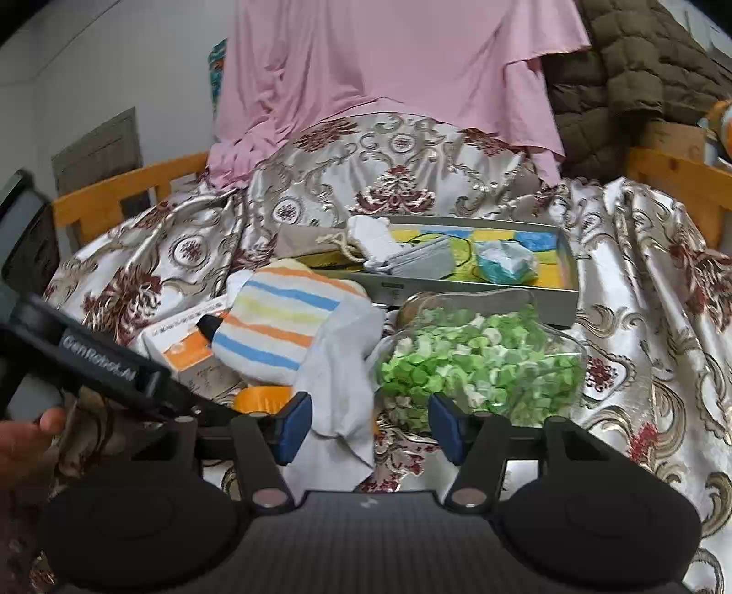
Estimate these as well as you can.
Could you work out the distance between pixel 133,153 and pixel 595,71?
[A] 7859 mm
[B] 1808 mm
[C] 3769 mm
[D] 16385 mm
B
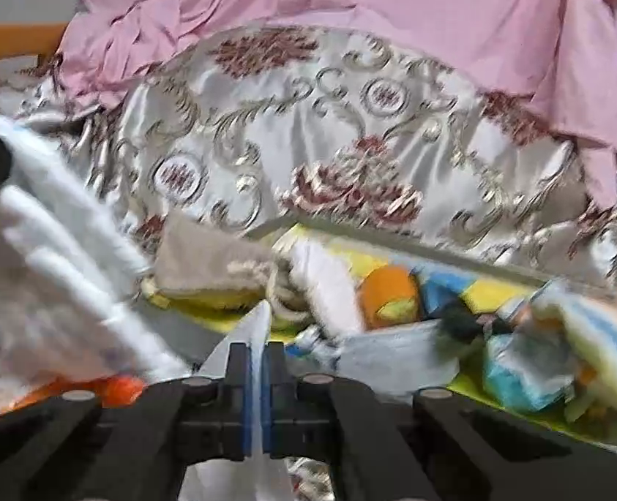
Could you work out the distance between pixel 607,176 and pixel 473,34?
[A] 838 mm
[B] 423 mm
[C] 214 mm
B
